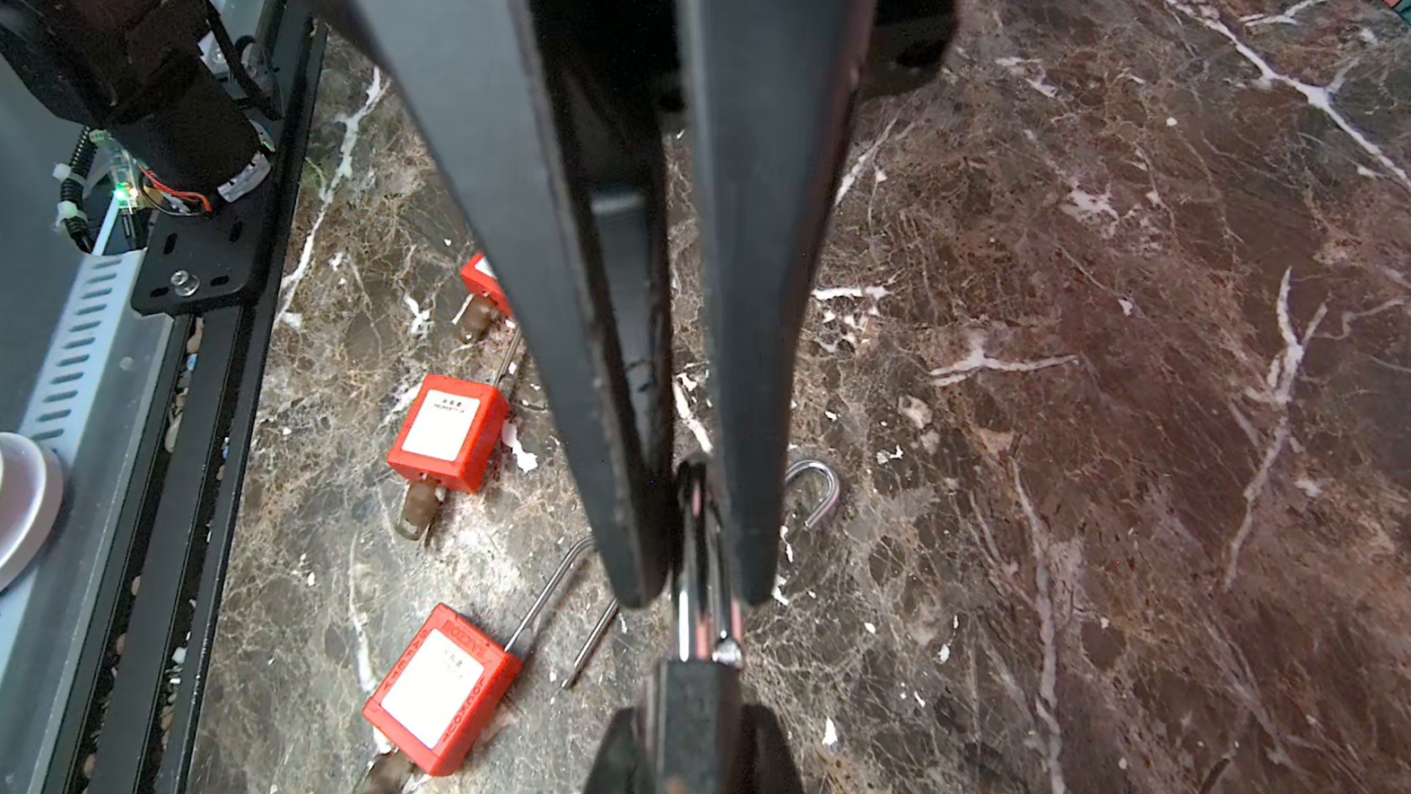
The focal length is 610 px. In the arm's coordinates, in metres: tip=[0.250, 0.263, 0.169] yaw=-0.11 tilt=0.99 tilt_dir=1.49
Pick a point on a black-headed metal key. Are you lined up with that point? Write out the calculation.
Black-headed metal key: at (688, 761)
Where the gripper would land if lowered straight down: (699, 757)
Gap right in the picture ≈ 0.002 m
Gap up in the picture ≈ -0.004 m
Picture right, in the arm's axes = (cos(yaw), sin(yaw)) = (cos(-0.11), sin(-0.11)) = (0.994, -0.110)
Picture up, in the arm's axes = (-sin(yaw), cos(yaw)) = (0.110, 0.994)
Move = gap right · picture right + gap up · picture up = 0.002 · (0.994, -0.110) + (-0.004) · (0.110, 0.994) = (0.002, -0.004) m
Goal = tip + move = (0.250, 0.263) + (0.002, -0.004) = (0.252, 0.259) m
Length of the move = √(0.002² + (-0.004)²) = 0.004 m
Lined up (within 0.02 m)? 0.004 < 0.02, so yes
